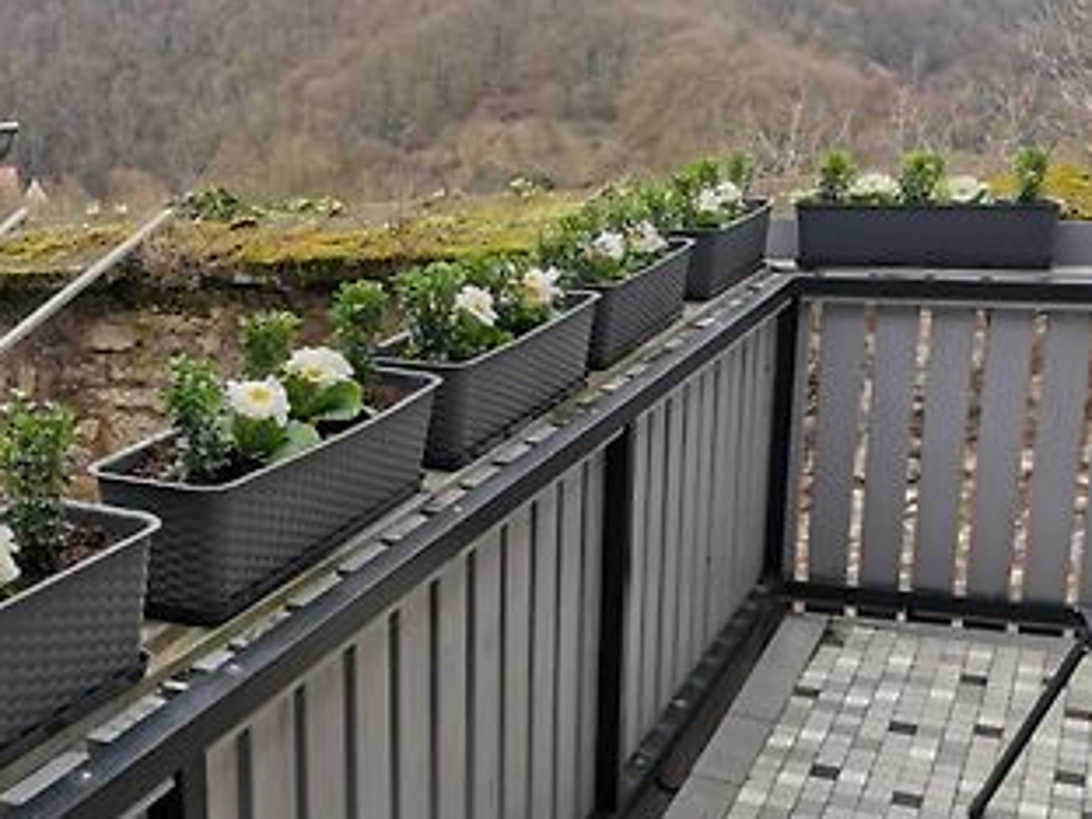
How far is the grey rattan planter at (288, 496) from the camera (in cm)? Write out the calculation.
Endpoints: (115, 507), (435, 377)
Actual span ≈ 36.6 cm
Span in the image = sqrt((435 - 115)^2 + (507 - 377)^2) = 345 px
Focal length ≈ 1470 px
Depth = focal length * actual span / span in the image = 1470 * 36.6 / 345 = 155.9 cm
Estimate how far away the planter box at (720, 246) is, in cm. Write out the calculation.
Endpoints: (766, 203), (687, 301)
Actual span ≈ 29.3 cm
Span in the image = sqrt((766 - 687)^2 + (301 - 203)^2) = 126 px
Depth = focal length * actual span / span in the image = 1470 * 29.3 / 126 = 341.8 cm
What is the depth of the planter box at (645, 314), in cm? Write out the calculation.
Endpoints: (682, 242), (590, 369)
Actual span ≈ 29.9 cm
Span in the image = sqrt((682 - 590)^2 + (369 - 242)^2) = 157 px
Depth = focal length * actual span / span in the image = 1470 * 29.9 / 157 = 280.0 cm
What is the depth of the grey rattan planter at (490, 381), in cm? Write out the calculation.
Endpoints: (389, 365), (595, 300)
Actual span ≈ 32.0 cm
Span in the image = sqrt((595 - 389)^2 + (365 - 300)^2) = 216 px
Depth = focal length * actual span / span in the image = 1470 * 32.0 / 216 = 217.8 cm
